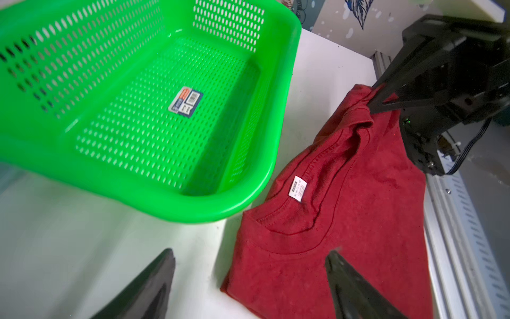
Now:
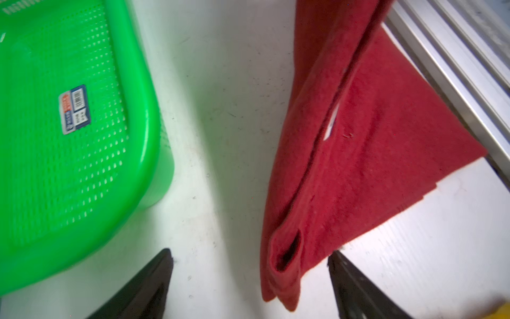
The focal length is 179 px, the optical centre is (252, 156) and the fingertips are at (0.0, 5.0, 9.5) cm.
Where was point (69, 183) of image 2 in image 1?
[144, 140]
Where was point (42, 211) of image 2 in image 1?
[108, 141]
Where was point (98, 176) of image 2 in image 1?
[166, 153]
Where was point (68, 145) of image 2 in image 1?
[164, 118]
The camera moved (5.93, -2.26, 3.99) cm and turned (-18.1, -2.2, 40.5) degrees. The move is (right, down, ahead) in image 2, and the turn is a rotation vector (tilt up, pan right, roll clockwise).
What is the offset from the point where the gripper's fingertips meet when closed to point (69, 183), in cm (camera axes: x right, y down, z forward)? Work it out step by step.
Match in image 1: (144, 140)
Lens distortion: small
With the camera's turn undone = (144, 140) rotated by (18.1, 2.2, -40.5) degrees = (148, 159)
Shift in x = 148 − 69 = 79 px
Pixels from centre = 148 − 252 = -104 px
Depth = (focal length × move right − pixels from centre × move ahead) / shift = (179 × 5.93 − (-104) × 3.99) / 79 = (1061.47 − (-414.96)) / 79 = 1476.43 / 79 = 18.7 cm
Right of the camera = (x − centre x) × depth / focal length = (69 − 252) × 18.7 / 179 = -19.1 cm
Down from the camera = (y − centre y) × depth / focal length = (183 − 156) × 18.7 / 179 = 2.8 cm
From the fingertips = (right, down, depth) − fingertips = (-19.1, 2.8, 18.7) − (0.0, 5.0, 9.5) = (-19.1, -2.2, 9.2) cm
If I closed now, would that point be between the fingertips? no
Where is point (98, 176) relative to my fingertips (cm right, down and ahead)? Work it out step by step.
Match in image 1: (166, 153)
Lens distortion: small
With the camera's turn undone = (166, 153) rotated by (18.1, 2.2, -40.5) degrees = (173, 155)
Shift in x = 173 − 98 = 75 px
Pixels from centre = 173 − 252 = -79 px
Depth = (focal length × move right − pixels from centre × move ahead) / shift = (179 × 5.93 − (-79) × 3.99) / 75 = (1061.47 − (-315.21)) / 75 = 1376.68 / 75 = 18.4 cm
Right of the camera ≈ -15.9 cm
Down from the camera ≈ 1.9 cm
From the fingertips = (right, down, depth) − fingertips = (-15.9, 1.9, 18.4) − (0.0, 5.0, 9.5) = (-15.9, -3.1, 8.9) cm
If I closed now, would that point be between the fingertips? no
